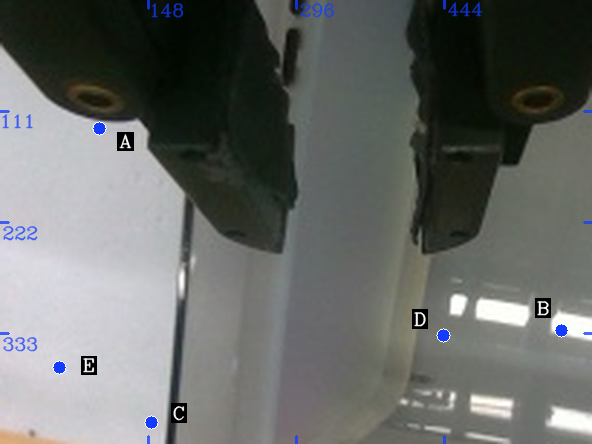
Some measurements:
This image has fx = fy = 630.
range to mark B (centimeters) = 18.5
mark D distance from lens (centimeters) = 19.6
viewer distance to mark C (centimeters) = 22.9
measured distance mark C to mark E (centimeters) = 3.7
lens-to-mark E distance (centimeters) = 23.5
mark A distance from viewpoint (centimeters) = 21.6
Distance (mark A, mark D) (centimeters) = 12.8
